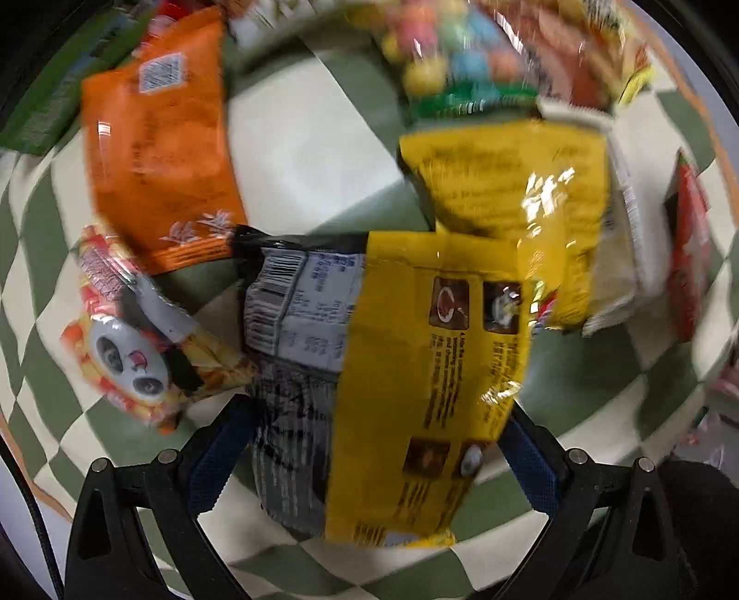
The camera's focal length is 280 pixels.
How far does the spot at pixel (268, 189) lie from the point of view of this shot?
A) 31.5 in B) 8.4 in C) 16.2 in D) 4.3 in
D)
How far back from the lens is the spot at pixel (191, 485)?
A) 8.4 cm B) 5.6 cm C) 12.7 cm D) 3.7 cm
B)
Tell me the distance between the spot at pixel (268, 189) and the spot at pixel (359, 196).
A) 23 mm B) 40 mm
B)
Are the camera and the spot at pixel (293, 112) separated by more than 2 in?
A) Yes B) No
A)
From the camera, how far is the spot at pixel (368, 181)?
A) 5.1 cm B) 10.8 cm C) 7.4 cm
B)
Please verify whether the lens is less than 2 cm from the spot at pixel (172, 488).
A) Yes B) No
B)
